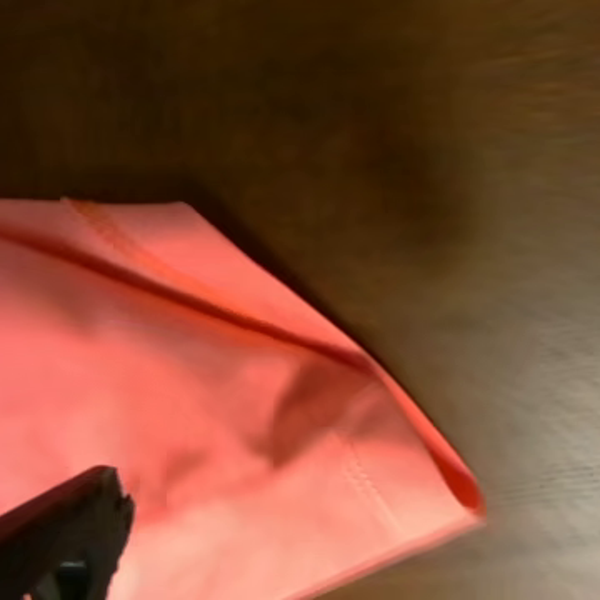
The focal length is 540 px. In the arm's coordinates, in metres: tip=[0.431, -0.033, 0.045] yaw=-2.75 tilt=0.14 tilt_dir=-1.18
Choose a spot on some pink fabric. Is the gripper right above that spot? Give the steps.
Pink fabric: pixel (74, 335)
Where the gripper would land: (375, 377)
Error right in the picture ~ -0.076 m
Error up in the picture ~ 0.013 m
Picture right, in the arm's axes = (cos(yaw), sin(yaw)) = (cos(-2.75), sin(-2.75)) = (-0.924, -0.382)
Picture up, in the arm's axes = (-sin(yaw), cos(yaw)) = (0.382, -0.924)
Move = error right * picture right + error up * picture up = -0.076 * (-0.924, -0.382) + 0.013 * (0.382, -0.924) = (0.075, 0.017) m
New position = tip + move = (0.431, -0.033) + (0.075, 0.017) = (0.506, -0.016) m
Distance to move = sqrt(0.075**2 + 0.017**2) = 0.077 m
Lined up (within 0.02 m)? 0.077 >= 0.02, so no
